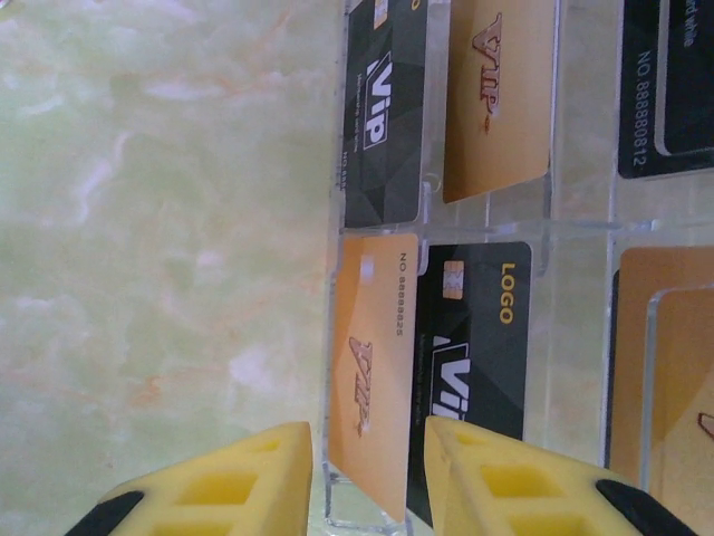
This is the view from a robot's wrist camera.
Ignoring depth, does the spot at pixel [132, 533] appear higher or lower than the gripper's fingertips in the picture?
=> Lower.
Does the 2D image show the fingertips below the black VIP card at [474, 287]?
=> Yes.
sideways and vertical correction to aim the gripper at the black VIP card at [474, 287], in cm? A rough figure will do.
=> 3 cm right; 2 cm up.
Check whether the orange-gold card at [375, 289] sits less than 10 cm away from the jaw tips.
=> Yes.
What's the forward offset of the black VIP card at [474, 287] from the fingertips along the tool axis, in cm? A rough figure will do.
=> Around 4 cm.
